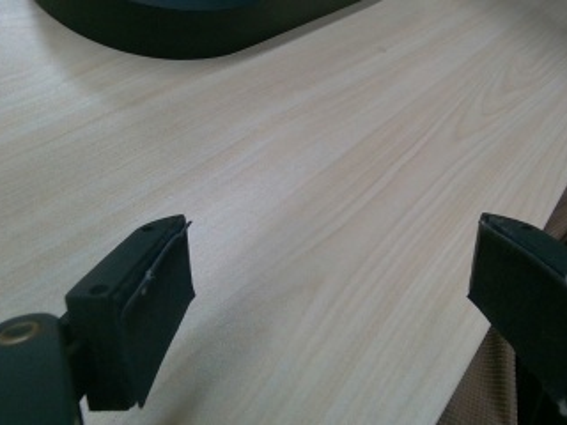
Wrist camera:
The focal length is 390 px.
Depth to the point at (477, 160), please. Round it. 23 cm
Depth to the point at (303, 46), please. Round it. 24 cm
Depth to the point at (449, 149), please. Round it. 23 cm
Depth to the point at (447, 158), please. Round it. 22 cm
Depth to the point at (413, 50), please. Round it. 27 cm
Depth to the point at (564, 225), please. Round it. 29 cm
